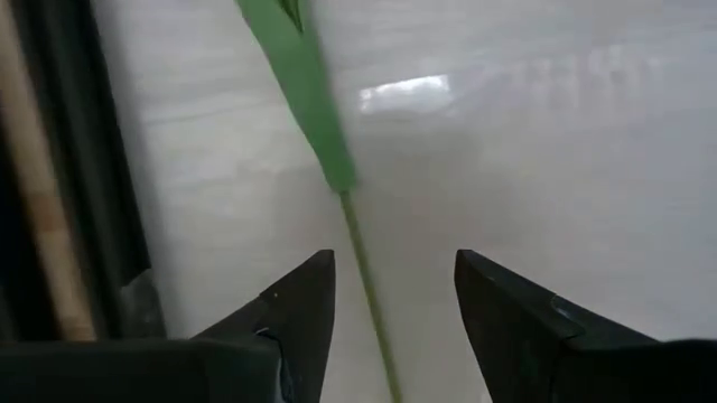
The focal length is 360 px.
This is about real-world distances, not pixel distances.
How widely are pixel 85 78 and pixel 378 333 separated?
0.162 metres

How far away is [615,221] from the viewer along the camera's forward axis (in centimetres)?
15.7

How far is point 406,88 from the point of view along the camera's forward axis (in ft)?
0.494

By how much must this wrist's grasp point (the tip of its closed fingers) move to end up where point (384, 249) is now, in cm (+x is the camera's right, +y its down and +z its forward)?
(0.0, 0.1, 5.3)

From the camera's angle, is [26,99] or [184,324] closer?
[26,99]

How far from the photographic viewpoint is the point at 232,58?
15.1 cm

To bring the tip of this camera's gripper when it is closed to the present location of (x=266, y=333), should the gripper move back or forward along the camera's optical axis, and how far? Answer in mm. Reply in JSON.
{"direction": "back", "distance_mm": 49}

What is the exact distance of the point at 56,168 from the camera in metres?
0.137

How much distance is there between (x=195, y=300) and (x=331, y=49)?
0.129m

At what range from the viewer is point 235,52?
150 millimetres

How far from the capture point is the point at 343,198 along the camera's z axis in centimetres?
15.9

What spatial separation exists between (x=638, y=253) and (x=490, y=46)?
0.112m

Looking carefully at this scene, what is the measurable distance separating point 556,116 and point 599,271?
7.2 cm

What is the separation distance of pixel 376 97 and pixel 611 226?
116 millimetres

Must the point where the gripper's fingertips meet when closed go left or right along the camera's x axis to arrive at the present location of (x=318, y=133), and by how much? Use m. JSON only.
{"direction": "left", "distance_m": 0.028}

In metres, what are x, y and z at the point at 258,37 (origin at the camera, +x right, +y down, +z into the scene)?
(-0.042, -0.068, 0.146)

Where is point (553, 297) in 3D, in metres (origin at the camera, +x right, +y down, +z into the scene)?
(0.039, 0.019, 0.074)

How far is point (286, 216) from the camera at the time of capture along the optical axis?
0.530 ft

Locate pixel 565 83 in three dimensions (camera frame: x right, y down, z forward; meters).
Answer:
(0.084, -0.050, 0.148)

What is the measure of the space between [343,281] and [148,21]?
138mm

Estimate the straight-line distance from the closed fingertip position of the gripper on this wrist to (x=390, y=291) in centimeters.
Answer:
6.0

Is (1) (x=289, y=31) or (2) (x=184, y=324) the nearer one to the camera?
(1) (x=289, y=31)

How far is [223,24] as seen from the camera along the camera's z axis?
5.86 inches

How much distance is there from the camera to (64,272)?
0.468 feet

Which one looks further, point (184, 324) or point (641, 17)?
point (184, 324)
